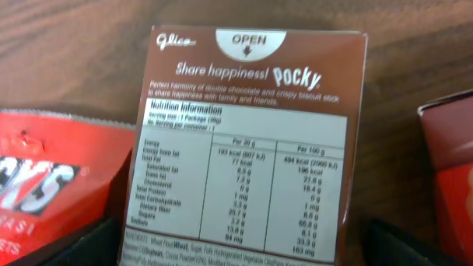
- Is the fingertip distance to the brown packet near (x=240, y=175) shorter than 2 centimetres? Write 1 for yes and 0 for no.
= 0
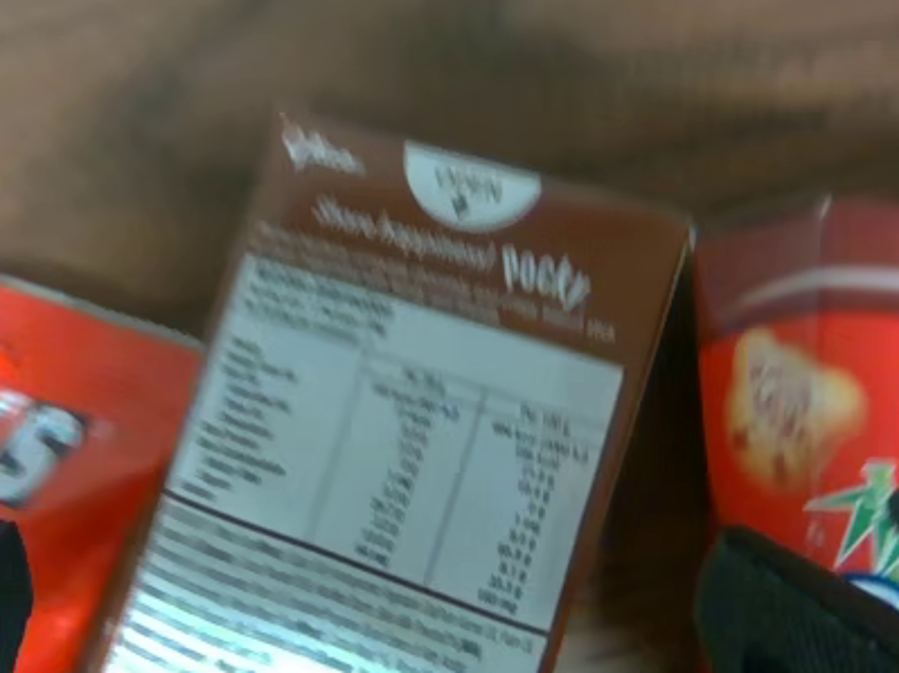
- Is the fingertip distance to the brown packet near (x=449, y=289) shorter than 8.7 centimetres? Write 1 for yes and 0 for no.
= 1
